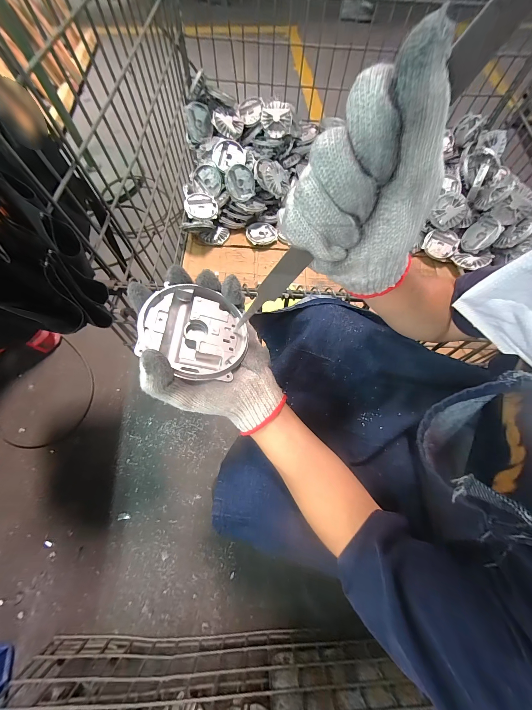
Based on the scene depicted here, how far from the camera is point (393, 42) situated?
0.81 m

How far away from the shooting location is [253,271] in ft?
2.95

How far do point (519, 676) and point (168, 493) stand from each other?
77.6 centimetres

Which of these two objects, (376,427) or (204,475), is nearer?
(376,427)

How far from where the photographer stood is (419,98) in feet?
0.44

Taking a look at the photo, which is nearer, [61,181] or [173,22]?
[61,181]

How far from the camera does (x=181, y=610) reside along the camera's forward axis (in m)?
0.65

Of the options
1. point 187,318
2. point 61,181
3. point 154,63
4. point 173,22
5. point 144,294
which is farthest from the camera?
point 173,22

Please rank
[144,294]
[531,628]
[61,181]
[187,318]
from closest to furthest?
[531,628] → [144,294] → [187,318] → [61,181]

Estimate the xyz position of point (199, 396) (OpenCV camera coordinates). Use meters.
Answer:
(-0.064, 0.040, 0.248)

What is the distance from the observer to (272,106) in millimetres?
935

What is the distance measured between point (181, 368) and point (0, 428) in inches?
37.66

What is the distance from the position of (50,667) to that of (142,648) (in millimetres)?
160

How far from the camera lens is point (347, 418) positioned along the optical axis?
430 millimetres

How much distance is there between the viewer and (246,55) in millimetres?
892

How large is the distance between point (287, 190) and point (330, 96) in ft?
1.36

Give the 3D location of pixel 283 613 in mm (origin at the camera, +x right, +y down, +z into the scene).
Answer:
(44, 672, 668)

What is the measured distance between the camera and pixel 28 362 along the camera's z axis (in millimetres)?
874

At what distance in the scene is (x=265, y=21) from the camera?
181.9 cm

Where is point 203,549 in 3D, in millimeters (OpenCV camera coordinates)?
(-172, 533, 707)

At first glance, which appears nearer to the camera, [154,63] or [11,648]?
[11,648]

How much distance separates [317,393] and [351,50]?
1.15 m

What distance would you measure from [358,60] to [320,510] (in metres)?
1.30
